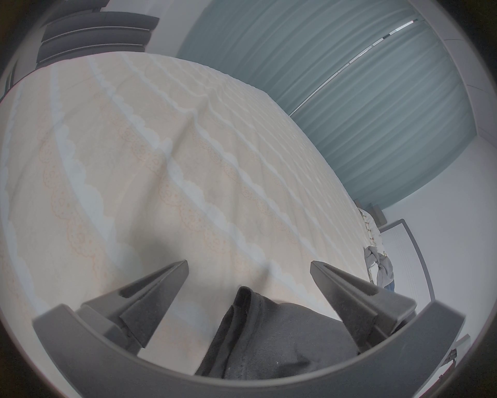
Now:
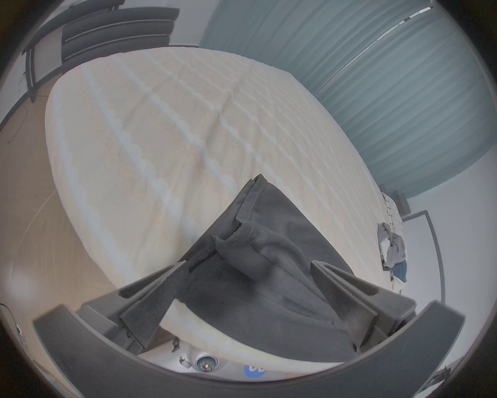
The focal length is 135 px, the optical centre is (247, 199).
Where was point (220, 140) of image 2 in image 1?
[167, 220]
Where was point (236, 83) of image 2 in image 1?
[205, 100]
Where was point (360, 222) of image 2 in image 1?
[352, 260]
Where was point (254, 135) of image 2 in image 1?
[230, 192]
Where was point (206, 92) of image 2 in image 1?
[154, 112]
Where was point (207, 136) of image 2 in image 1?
[138, 221]
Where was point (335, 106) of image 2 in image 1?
[309, 126]
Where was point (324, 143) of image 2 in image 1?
[310, 175]
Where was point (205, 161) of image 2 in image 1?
hidden
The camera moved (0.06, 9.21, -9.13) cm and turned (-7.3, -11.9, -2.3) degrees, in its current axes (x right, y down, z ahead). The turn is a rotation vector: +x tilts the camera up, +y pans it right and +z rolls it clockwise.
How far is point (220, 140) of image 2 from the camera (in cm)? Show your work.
In image 1: (167, 220)
Lens distortion: too large to triangulate
Depth ≈ 19.5 cm
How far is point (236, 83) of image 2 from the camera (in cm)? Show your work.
In image 1: (205, 100)
Lens distortion: too large to triangulate
Depth ≈ 28.8 cm
